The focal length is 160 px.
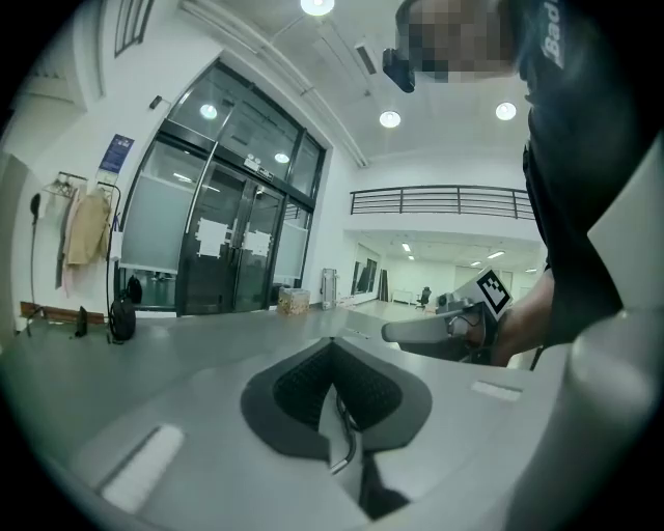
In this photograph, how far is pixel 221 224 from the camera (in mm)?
2230

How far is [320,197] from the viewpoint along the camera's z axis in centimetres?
401.0

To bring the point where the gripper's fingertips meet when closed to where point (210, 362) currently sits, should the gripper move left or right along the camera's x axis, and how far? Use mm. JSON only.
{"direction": "left", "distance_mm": 1198}

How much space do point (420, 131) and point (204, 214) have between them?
5259 millimetres

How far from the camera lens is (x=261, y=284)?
9.897 ft

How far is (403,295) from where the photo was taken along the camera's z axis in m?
7.977

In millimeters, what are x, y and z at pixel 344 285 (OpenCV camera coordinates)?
(459, 832, 5278)

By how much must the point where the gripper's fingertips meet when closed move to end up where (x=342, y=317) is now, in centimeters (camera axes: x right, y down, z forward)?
(26.1, 128.9, 346.3)

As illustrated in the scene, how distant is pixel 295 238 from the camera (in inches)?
146.25

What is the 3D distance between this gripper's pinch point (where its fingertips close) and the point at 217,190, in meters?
2.961

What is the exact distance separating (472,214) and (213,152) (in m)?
5.253

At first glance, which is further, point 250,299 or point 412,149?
point 412,149

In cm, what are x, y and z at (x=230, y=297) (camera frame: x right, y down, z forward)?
(-180.1, 64.1, 247.9)

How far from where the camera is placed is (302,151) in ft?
11.808

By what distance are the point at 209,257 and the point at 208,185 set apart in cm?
115.6

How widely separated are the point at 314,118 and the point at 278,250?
139.12 inches

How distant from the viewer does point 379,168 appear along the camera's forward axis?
177.61 inches

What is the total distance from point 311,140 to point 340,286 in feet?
14.927

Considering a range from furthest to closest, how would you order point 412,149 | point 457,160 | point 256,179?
point 412,149 → point 457,160 → point 256,179

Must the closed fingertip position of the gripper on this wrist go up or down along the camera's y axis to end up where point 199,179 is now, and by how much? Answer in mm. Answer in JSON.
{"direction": "up", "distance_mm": 1290}

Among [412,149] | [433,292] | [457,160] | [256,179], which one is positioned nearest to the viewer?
[256,179]

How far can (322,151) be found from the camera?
4.136m

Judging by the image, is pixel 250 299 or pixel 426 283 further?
pixel 426 283

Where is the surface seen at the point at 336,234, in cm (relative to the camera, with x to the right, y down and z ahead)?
(15.1, -78.5, 455.0)

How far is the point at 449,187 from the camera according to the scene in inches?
125.66

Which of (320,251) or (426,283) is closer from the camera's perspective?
(320,251)

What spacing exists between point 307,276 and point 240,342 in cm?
238.6
